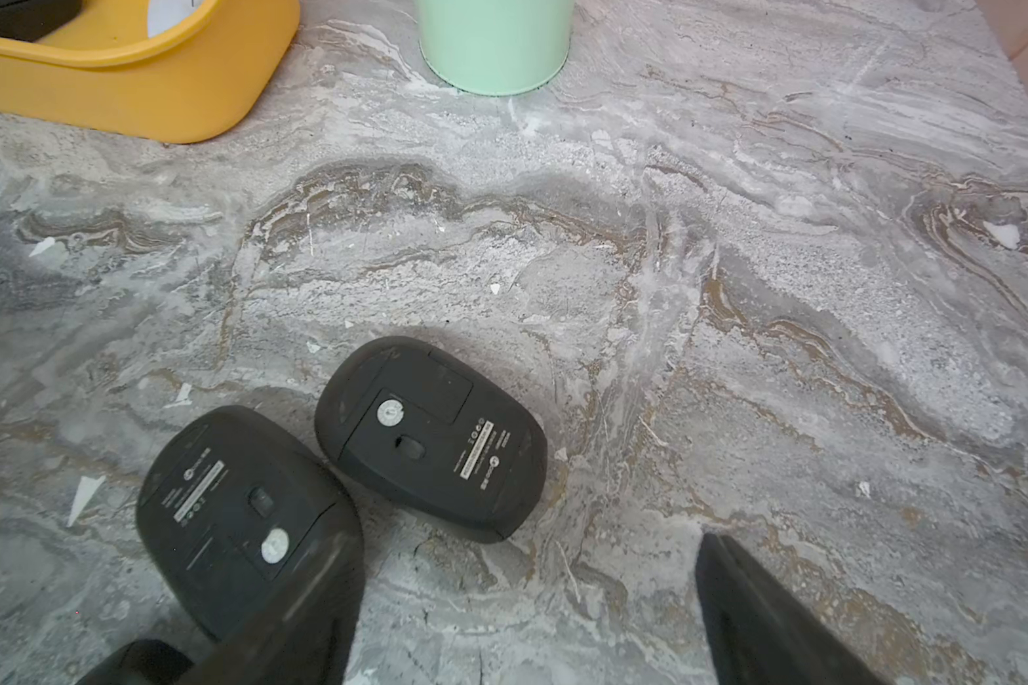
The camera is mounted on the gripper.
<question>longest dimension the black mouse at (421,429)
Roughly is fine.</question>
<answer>approx. 10 cm</answer>
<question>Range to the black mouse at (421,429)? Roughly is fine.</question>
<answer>approx. 18 cm</answer>
